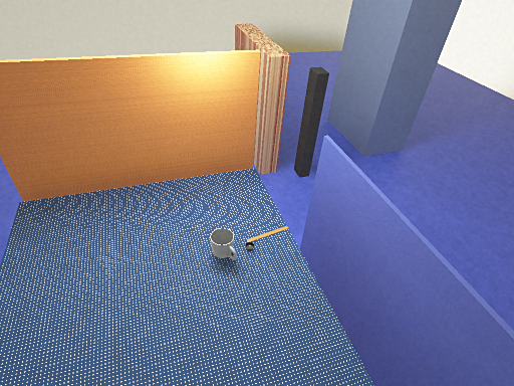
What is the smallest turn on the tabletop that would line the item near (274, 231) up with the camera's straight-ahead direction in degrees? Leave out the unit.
60

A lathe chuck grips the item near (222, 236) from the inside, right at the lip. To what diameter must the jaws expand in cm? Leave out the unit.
7.5

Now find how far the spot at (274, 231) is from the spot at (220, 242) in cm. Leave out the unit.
20.5

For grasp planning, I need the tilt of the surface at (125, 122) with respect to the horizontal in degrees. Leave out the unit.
90

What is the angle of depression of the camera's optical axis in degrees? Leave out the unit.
40

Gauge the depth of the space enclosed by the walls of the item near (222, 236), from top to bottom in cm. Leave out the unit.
7.0

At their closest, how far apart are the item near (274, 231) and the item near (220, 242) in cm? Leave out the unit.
6.7

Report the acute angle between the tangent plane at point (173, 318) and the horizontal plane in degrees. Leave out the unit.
0

